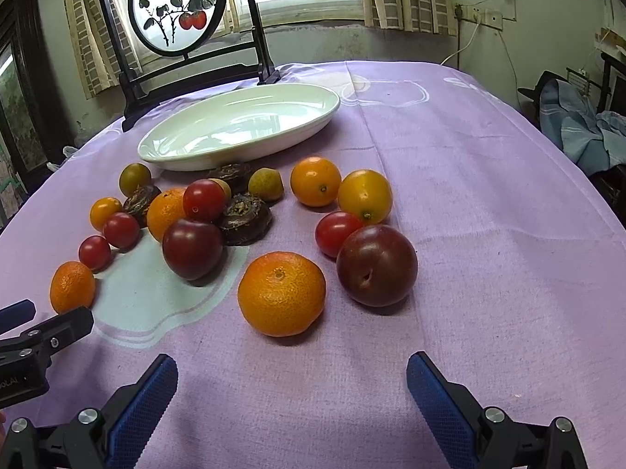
**To grasp the dark brown fruit at (378, 262), what opening width is needed?**
0.039 m

**Estimate how far from the lens the purple cloth is.**
0.106 m

**Given the dark brown fruit at (378, 262) and the red tomato at (337, 226), return the one closer to the camera.**
The dark brown fruit

**From this vantage point, how far off is the white plate?**
0.336 m

